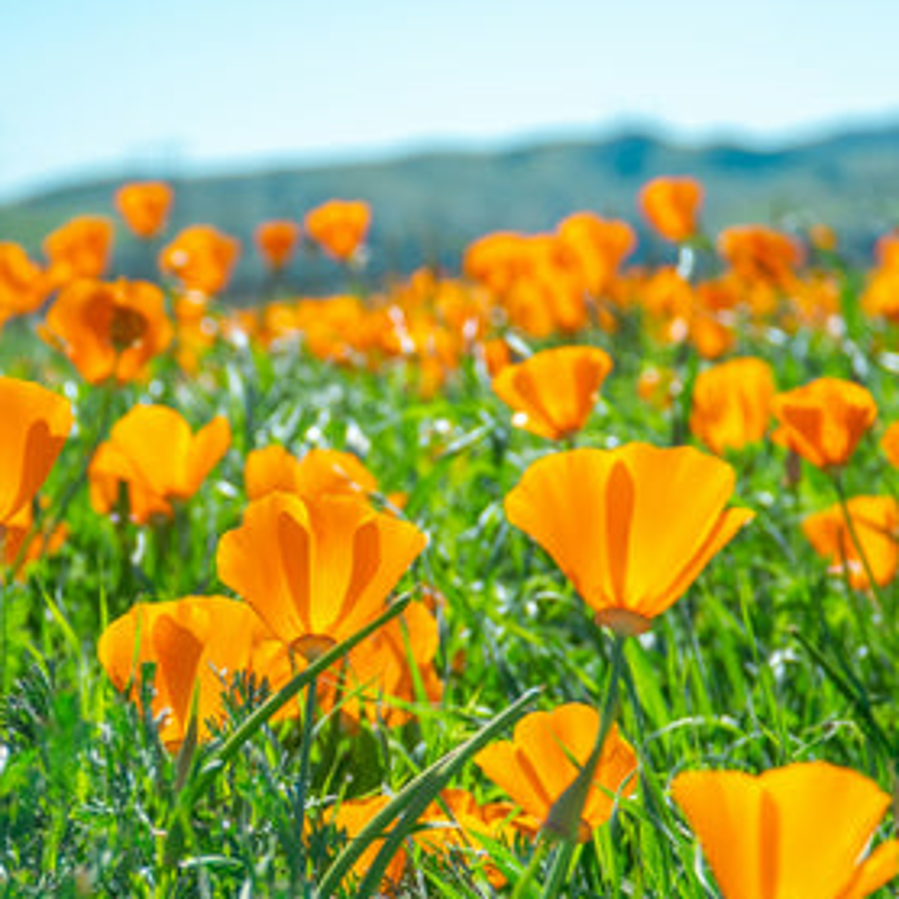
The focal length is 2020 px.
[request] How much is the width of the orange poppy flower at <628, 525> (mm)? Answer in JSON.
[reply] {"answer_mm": 53}
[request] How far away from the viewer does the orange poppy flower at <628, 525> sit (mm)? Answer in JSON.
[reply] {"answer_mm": 456}
